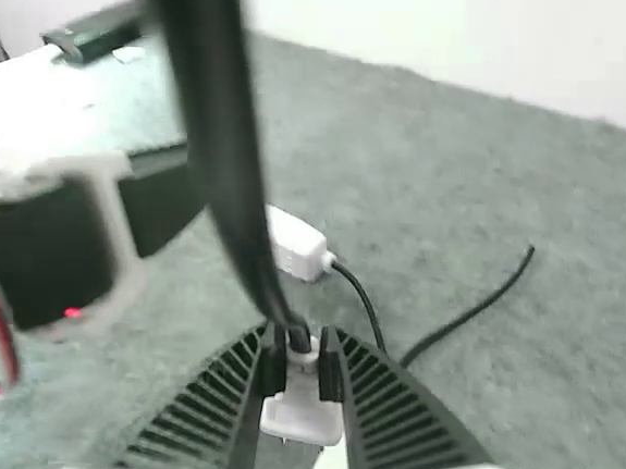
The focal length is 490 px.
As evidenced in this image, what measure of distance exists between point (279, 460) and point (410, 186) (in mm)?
217

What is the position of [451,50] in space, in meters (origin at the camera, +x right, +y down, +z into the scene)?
(0.135, -0.179, 0.474)

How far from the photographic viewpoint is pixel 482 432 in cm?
23.1

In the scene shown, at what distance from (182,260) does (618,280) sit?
27.1cm

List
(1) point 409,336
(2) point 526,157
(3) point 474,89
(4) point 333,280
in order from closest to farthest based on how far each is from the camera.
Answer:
(1) point 409,336, (4) point 333,280, (2) point 526,157, (3) point 474,89

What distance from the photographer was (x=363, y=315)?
0.285 m

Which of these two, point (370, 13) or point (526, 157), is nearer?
point (526, 157)

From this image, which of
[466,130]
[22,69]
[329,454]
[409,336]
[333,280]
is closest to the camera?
[329,454]

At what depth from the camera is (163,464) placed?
8.0 cm

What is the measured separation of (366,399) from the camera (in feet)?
0.321

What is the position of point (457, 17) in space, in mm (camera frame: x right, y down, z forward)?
(134, -200, 451)

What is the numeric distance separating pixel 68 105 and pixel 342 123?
265 mm

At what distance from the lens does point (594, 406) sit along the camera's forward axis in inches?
9.30

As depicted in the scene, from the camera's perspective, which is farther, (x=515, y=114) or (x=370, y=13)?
(x=370, y=13)

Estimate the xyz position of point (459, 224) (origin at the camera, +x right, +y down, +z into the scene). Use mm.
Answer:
(101, -7, 333)

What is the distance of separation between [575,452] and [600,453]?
11 millimetres

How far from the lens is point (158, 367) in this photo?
0.268 m

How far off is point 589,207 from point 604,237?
2.9cm

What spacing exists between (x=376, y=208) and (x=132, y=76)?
315 mm

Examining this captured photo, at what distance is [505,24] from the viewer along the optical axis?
42.6 cm

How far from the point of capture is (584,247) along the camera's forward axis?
0.310 meters

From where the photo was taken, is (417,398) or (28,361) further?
(28,361)

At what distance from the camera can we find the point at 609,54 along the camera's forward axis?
1.274 ft
